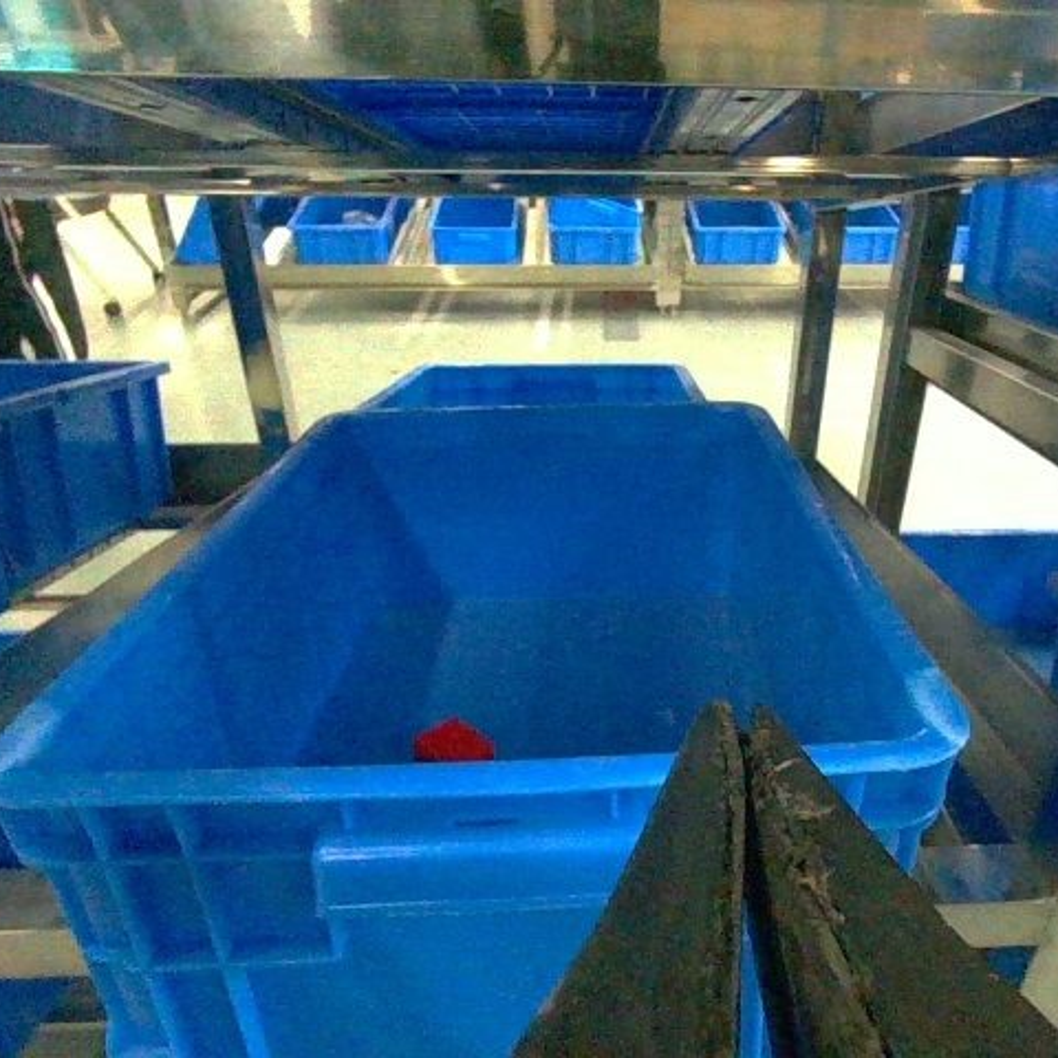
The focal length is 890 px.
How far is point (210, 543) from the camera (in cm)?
44.0
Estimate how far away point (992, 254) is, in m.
1.025
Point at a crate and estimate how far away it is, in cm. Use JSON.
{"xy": [217, 937], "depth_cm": 29.2}
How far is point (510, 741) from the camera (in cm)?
56.6
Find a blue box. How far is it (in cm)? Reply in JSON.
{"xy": [78, 472], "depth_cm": 90.7}
